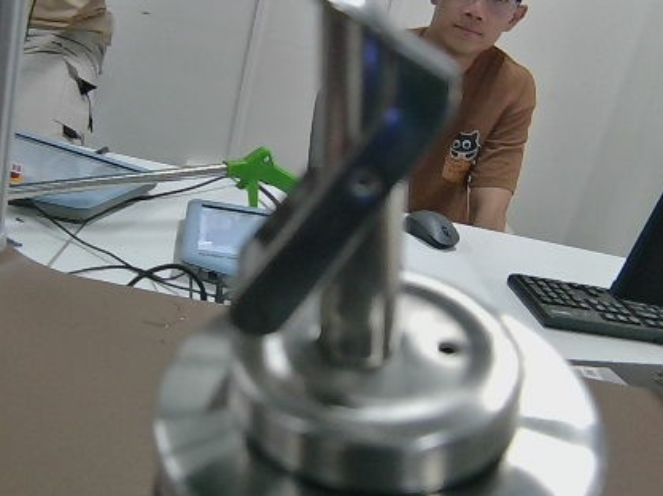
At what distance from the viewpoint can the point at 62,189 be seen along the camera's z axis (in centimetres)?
92.8

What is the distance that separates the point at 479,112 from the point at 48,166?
0.881 metres

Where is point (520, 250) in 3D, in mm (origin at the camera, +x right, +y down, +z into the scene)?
(323, 3, 1288)

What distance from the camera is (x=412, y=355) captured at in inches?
6.57

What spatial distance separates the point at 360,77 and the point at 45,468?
35.4 centimetres

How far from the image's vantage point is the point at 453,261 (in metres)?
1.160

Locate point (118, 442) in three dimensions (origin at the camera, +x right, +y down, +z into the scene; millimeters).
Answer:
(-129, 118, 445)

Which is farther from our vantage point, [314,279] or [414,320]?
[414,320]

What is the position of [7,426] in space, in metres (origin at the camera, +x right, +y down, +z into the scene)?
(-0.193, 0.107, 0.433)

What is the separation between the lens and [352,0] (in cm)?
13.9

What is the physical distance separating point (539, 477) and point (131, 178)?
890mm

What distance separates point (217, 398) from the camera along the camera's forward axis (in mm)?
172

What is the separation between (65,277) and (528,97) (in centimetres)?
117.3

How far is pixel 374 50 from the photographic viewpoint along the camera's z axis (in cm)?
13.6

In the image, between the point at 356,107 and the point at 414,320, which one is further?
the point at 414,320

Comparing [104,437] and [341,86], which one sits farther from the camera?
[104,437]

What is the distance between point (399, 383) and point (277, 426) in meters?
0.027

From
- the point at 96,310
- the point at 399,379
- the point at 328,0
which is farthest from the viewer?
the point at 96,310

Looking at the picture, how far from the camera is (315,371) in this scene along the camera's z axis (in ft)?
0.532

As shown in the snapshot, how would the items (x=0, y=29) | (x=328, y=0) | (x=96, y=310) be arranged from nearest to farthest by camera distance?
1. (x=328, y=0)
2. (x=0, y=29)
3. (x=96, y=310)

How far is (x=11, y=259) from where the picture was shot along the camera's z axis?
1.969ft

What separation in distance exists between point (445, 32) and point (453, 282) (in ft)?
2.070

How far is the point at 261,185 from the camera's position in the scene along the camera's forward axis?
3.963ft
